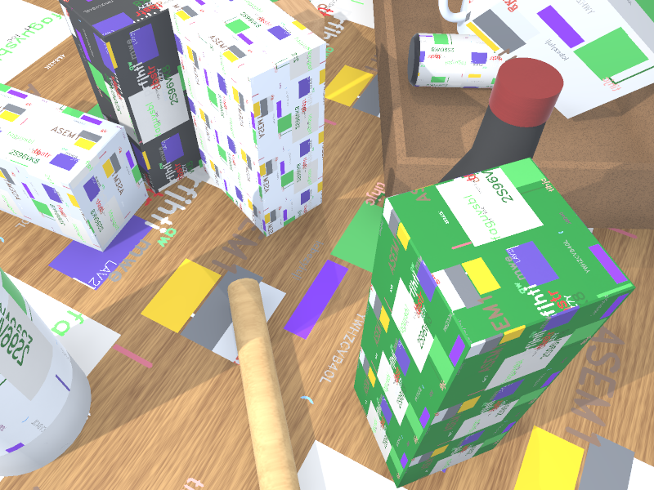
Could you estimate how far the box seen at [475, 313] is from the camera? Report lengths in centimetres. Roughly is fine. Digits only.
21
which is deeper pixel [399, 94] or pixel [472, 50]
pixel [472, 50]
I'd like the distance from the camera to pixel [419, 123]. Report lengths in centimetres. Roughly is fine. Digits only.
58
